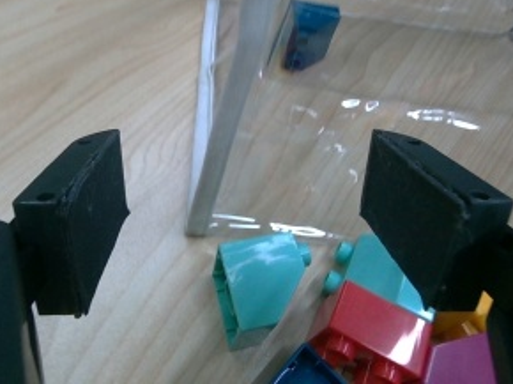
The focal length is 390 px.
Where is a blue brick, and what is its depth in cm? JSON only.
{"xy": [308, 34], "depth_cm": 22.9}
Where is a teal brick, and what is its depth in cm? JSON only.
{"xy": [259, 285], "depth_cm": 13.1}
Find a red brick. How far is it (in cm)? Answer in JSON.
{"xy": [370, 331], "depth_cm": 12.6}
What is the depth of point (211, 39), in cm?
25.7
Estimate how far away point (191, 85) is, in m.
0.234
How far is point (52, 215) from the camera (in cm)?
7.1
